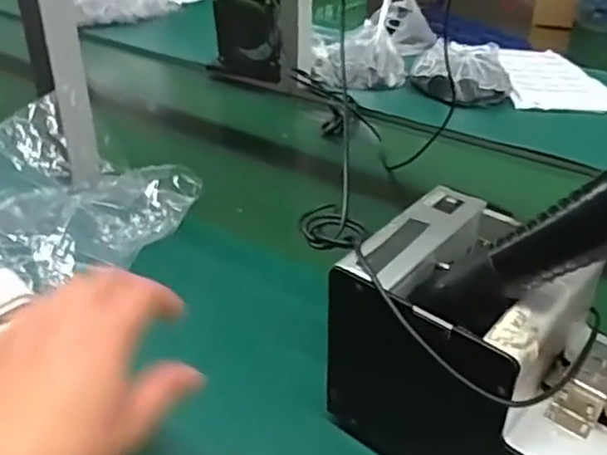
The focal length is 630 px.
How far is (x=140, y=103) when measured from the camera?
1.456 m

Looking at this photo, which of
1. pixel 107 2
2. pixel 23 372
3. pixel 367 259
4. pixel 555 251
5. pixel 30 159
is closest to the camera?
pixel 23 372

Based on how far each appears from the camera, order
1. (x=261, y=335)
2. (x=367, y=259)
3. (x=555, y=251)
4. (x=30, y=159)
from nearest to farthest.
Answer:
(x=555, y=251) < (x=367, y=259) < (x=261, y=335) < (x=30, y=159)

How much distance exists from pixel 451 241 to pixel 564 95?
0.721 m

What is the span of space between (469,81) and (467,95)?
0.071ft

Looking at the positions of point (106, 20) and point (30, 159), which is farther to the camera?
point (106, 20)

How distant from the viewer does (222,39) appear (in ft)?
3.639

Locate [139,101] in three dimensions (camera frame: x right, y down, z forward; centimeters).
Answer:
(-37.8, -29.1, 146.0)

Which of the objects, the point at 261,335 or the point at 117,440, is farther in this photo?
the point at 261,335

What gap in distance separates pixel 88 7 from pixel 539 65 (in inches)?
36.49

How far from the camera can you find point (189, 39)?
59.38 inches

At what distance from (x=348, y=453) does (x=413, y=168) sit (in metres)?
0.419

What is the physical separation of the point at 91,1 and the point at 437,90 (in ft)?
2.581

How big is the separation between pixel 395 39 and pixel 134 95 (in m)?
0.619

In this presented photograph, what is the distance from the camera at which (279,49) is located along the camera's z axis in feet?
3.447

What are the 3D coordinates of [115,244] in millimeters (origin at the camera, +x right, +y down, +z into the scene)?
(-209, 19, 700)

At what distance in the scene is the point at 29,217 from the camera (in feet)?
2.307

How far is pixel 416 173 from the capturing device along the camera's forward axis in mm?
781

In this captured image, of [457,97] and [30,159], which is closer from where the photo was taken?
[30,159]

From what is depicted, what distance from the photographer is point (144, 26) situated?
1443 mm

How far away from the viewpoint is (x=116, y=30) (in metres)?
1.408

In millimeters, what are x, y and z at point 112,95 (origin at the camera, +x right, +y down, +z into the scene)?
(-435, -300, 1439)

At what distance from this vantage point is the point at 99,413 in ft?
0.969
